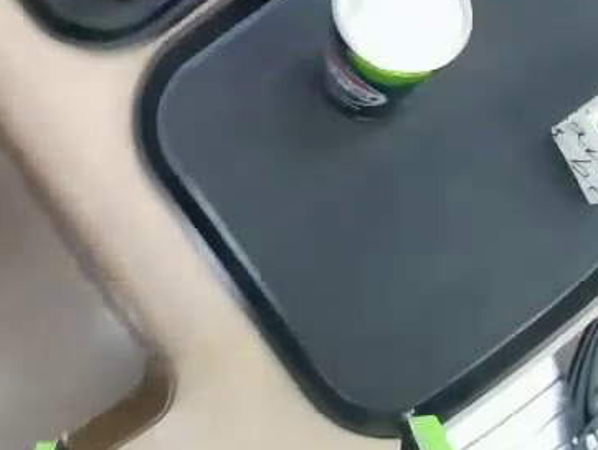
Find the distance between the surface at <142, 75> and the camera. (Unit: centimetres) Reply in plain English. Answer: From the viewpoint of this photo, the surface at <142, 75> is 32.0 cm away.
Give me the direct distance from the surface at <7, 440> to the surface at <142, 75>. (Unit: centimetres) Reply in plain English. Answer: The surface at <7, 440> and the surface at <142, 75> sit about 24.5 cm from each other.
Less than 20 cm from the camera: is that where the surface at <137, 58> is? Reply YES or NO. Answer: NO
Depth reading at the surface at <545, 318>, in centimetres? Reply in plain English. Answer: The picture puts the surface at <545, 318> at a depth of 34.1 cm.
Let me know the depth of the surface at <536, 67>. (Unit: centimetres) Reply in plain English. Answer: Measured from the camera, the surface at <536, 67> is 33.6 cm away.
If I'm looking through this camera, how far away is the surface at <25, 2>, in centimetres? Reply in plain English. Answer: Seen from the camera, the surface at <25, 2> lies at a depth of 31.9 cm.
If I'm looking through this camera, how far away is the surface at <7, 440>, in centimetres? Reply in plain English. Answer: The surface at <7, 440> appears at a camera distance of 33.3 cm.
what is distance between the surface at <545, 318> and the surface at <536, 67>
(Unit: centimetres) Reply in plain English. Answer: The distance of the surface at <545, 318> from the surface at <536, 67> is about 15.0 cm.
